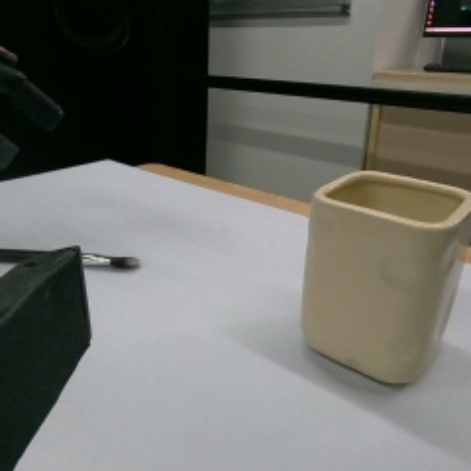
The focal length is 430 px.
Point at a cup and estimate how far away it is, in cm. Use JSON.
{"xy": [391, 220], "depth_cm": 21.4}
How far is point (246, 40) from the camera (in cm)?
162.0
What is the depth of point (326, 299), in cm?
25.3
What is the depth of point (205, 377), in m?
0.257
